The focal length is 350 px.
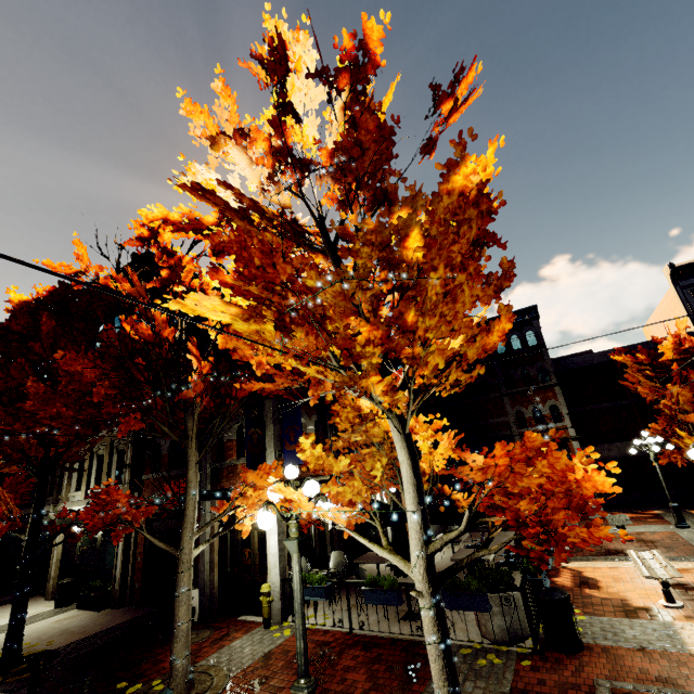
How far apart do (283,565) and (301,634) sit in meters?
5.27

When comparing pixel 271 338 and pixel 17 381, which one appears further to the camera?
pixel 17 381

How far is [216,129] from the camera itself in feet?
17.8

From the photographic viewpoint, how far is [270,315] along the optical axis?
448 centimetres

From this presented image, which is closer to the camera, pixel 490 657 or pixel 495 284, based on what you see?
pixel 495 284

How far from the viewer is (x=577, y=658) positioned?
607 cm

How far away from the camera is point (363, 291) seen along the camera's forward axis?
14.6 ft

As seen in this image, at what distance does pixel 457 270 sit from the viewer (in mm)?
3920

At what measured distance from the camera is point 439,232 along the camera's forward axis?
363 cm

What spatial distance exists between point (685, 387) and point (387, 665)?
16599mm

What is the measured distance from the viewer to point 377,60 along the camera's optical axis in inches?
171

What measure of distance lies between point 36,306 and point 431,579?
37.7 ft

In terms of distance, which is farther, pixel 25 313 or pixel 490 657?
pixel 25 313

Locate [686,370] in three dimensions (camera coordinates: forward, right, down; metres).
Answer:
(14.86, 14.56, 1.00)

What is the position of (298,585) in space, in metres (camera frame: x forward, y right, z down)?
(5.09, -0.71, 3.49)

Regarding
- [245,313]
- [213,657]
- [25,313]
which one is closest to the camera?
[245,313]

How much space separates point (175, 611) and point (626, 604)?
9805mm

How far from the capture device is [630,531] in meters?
13.8

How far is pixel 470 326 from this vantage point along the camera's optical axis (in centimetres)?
435

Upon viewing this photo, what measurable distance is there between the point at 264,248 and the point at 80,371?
5.92 meters

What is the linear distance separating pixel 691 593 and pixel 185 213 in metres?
13.0

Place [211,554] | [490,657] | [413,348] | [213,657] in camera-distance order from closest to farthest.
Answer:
[413,348], [490,657], [213,657], [211,554]

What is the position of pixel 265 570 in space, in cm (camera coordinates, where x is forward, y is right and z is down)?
(1480, -349, 955)
